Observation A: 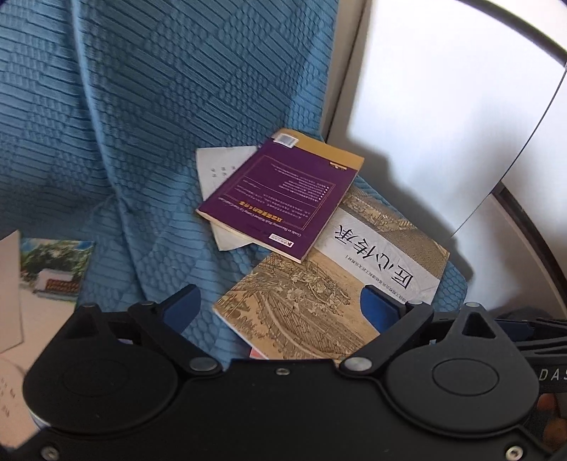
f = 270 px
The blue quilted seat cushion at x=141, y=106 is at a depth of 325 millimetres.
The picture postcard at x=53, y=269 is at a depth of 278 millimetres.
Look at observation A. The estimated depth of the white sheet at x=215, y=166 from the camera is 426 millimetres.
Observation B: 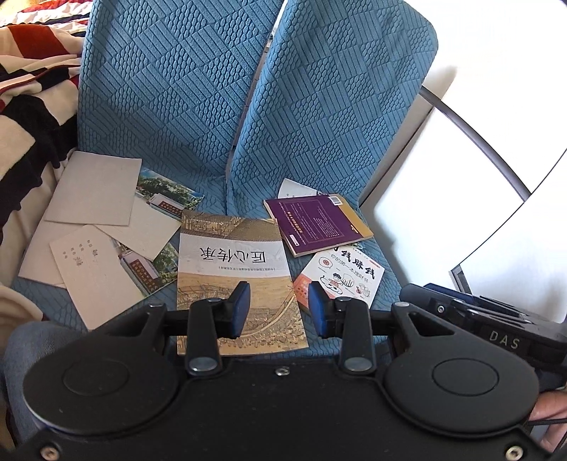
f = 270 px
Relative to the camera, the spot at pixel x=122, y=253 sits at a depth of 384 millimetres.
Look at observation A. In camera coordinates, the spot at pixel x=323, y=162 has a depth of 428 millimetres.
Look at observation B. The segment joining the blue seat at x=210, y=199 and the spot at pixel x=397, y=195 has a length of 504 millimetres.
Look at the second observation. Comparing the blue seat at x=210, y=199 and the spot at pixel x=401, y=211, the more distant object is the spot at pixel x=401, y=211.
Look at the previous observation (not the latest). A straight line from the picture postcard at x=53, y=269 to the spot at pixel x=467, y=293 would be 681 millimetres long.
